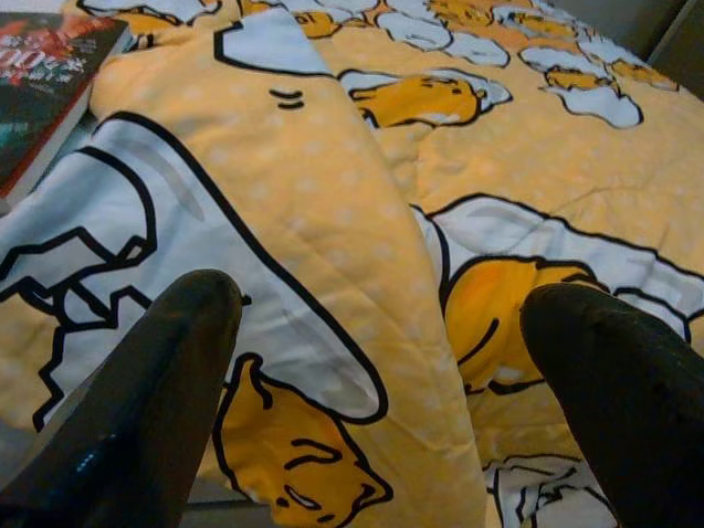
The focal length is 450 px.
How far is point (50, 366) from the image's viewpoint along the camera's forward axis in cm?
26.9

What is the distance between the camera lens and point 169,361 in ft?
0.22

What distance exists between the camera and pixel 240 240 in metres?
0.27

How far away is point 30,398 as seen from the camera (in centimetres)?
27.2

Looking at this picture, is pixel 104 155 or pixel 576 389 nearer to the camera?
pixel 576 389

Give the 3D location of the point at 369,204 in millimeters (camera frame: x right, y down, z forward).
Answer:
(11, -37, 278)

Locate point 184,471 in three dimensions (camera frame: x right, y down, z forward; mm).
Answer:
(-26, 33, 70)

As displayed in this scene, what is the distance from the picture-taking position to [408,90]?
1.461 feet

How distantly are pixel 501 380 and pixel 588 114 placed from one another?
34.5 cm

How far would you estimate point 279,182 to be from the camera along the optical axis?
0.27 m

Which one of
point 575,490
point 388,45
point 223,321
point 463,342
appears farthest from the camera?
point 388,45

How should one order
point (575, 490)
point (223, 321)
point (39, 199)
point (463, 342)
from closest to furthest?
point (223, 321) < point (39, 199) < point (463, 342) < point (575, 490)

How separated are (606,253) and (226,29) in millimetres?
339

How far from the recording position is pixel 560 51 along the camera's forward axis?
67.2cm

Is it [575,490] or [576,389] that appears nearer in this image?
[576,389]

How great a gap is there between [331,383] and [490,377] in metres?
0.13

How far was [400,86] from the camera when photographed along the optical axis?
0.45 m

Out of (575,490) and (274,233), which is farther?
(575,490)

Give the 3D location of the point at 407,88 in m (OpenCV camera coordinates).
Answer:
(0.056, -0.177, 0.447)

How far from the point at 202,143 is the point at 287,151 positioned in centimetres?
5.2

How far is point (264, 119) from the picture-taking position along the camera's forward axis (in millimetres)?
284

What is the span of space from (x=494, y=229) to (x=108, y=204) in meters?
0.27
